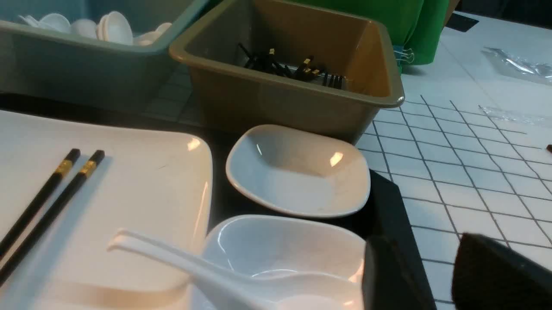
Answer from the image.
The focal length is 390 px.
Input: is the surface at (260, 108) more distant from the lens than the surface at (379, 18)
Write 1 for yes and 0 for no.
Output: 0
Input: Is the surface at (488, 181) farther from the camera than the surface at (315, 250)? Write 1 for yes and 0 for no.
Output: 1
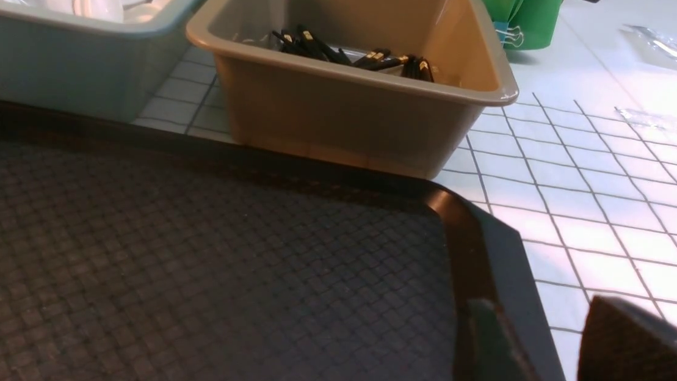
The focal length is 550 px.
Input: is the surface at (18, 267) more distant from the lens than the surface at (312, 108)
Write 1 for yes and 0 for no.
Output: 0
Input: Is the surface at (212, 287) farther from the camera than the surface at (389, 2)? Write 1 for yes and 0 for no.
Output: 0
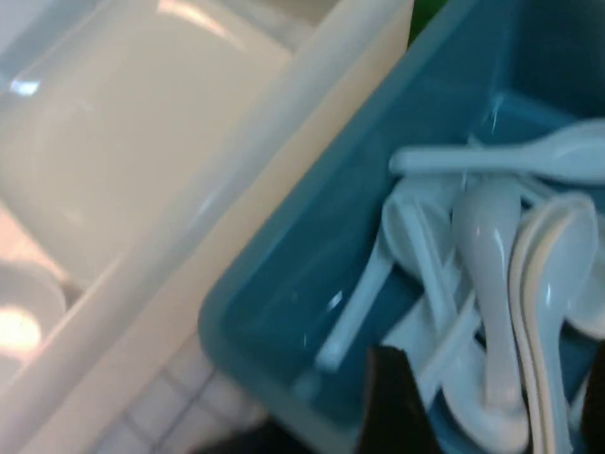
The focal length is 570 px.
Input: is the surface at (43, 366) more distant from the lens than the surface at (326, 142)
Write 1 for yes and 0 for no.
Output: 0
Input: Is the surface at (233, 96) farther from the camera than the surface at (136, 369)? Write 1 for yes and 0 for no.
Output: 1
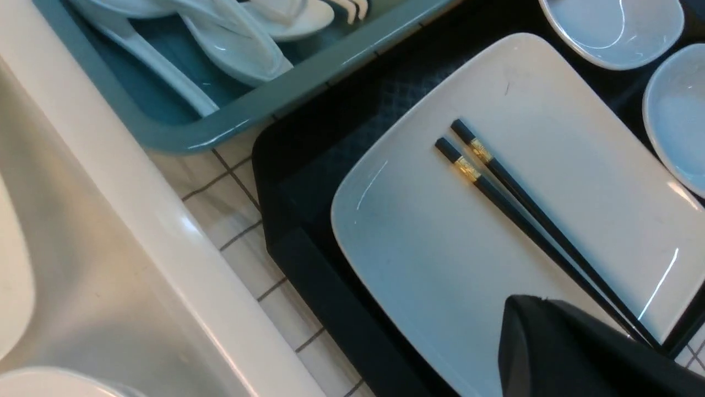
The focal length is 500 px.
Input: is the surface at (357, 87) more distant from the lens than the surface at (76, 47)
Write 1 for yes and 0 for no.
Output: 1
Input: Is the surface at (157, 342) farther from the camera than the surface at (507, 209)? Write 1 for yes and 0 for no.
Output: 0
